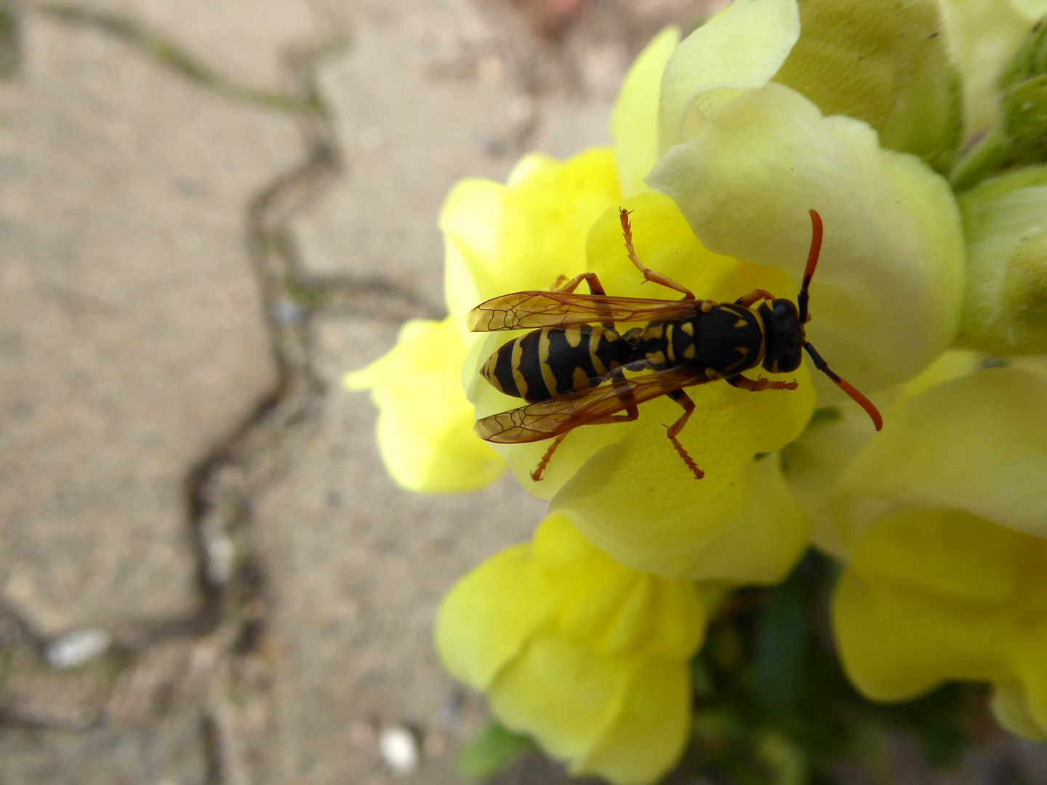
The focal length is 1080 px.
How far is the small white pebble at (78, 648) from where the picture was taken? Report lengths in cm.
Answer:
~10.6 cm.
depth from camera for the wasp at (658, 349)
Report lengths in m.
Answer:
~0.058 m.
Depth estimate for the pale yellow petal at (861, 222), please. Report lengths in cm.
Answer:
~4.5 cm.
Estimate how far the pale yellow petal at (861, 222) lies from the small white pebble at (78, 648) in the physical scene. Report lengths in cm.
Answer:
~9.0 cm.
